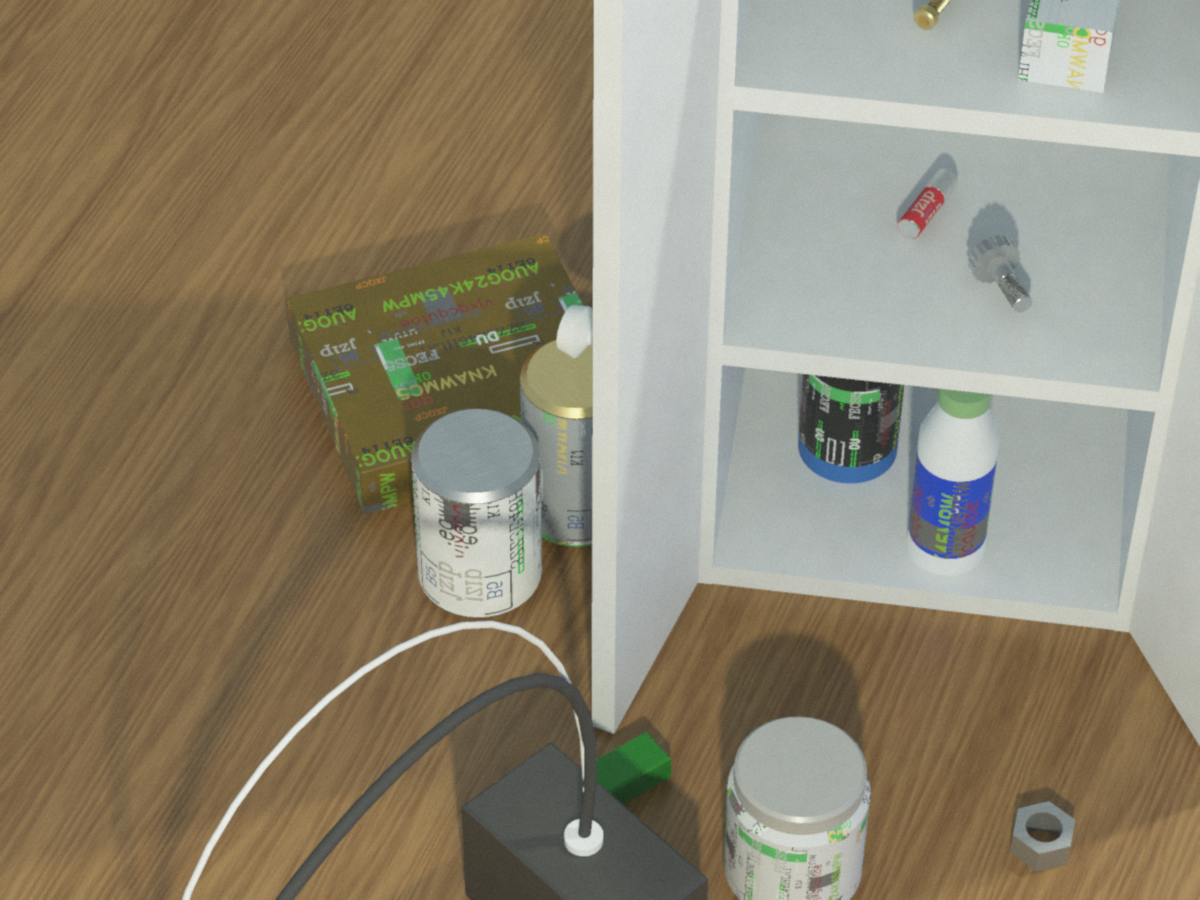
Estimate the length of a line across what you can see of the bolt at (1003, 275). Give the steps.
True span ≈ 4.8 cm
Opposite edges: (982, 240), (1025, 310)
Span in pixels = √((1025 − 982)² + (310 − 240)²) = 82 px
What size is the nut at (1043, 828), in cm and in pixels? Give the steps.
True span ≈ 3.9 cm
Opposite edges: (1036, 870), (1048, 802)
Span in pixels = √((1048 − 1036)² + (870 − 802)²) = 69 px
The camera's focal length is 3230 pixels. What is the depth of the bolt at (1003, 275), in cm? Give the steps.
Distance from the camera = focal length × true span ÷ span in pixels = 3230 × 4.8 ÷ 82 = 189.1 cm
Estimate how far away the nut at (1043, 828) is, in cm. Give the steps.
Distance from the camera = focal length × true span ÷ span in pixels = 3230 × 3.9 ÷ 69 = 182.6 cm
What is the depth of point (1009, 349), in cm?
178.3
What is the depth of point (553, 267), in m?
2.062
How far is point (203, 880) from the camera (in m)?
1.786
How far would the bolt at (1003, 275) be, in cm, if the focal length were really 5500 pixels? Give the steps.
Distance from the camera = focal length × true span ÷ span in pixels = 5500 × 4.8 ÷ 82 = 322.0 cm
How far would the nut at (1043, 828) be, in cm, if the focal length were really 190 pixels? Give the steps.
Distance from the camera = focal length × true span ÷ span in pixels = 190 × 3.9 ÷ 69 = 10.7 cm
